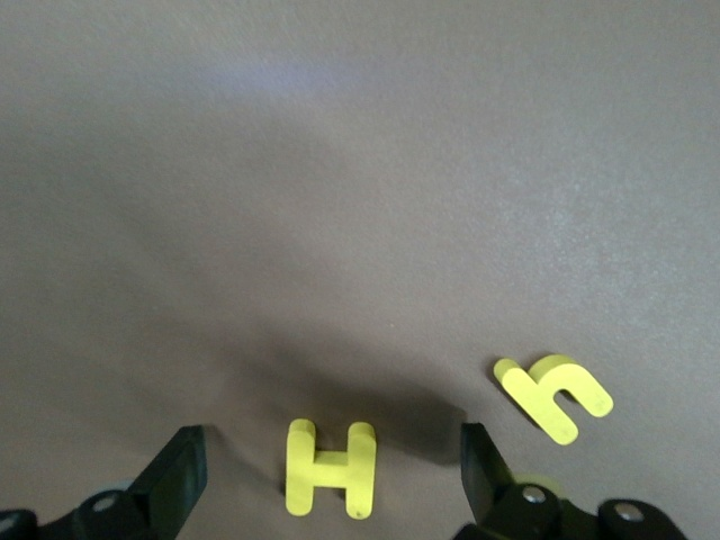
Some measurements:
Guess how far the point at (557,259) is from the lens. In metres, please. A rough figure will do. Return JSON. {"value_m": 0.14}
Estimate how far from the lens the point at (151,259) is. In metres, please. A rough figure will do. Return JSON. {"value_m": 0.14}
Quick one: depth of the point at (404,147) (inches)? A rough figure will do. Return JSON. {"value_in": 5}
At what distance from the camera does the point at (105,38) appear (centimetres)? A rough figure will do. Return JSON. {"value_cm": 13}
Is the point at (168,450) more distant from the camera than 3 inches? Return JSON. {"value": true}
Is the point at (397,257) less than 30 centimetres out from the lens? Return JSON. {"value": true}
